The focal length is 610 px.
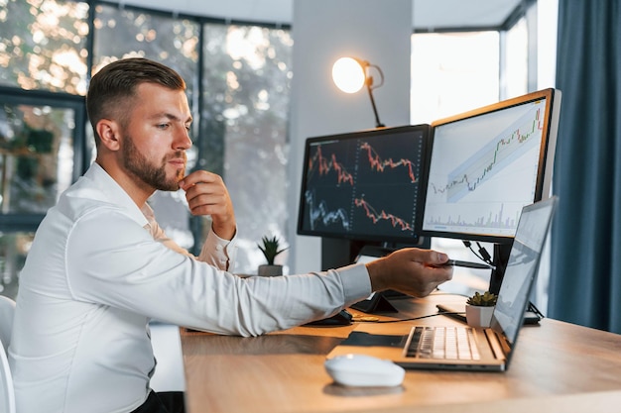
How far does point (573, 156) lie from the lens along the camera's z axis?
10.1 feet

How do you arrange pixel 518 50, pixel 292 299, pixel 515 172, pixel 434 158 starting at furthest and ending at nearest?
pixel 518 50 > pixel 434 158 > pixel 515 172 > pixel 292 299

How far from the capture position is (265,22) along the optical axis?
5.01 metres

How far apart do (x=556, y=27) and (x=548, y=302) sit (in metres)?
1.58

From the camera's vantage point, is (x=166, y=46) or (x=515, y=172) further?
(x=166, y=46)

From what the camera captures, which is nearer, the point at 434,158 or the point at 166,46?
the point at 434,158

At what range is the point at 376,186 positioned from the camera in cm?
181

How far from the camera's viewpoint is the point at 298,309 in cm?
115

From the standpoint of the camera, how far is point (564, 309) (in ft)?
10.2

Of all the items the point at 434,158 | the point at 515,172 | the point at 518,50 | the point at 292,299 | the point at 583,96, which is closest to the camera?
the point at 292,299

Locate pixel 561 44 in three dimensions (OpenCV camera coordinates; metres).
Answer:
(1.31, -0.85, 3.20)

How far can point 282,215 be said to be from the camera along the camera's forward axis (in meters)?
5.09

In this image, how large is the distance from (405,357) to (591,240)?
2.34 metres

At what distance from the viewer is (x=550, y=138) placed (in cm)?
126

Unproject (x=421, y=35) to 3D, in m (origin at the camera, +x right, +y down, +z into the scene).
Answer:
(0.88, -1.37, 4.88)

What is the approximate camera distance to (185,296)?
1074 millimetres

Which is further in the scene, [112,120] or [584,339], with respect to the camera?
[112,120]

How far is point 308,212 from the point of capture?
6.97ft

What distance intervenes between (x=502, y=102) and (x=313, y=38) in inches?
93.0

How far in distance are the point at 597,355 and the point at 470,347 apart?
9.1 inches

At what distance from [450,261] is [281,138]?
3.89m

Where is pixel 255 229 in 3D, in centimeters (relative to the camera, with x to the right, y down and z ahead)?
(-45, 19, 503)

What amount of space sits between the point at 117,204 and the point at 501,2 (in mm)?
3779
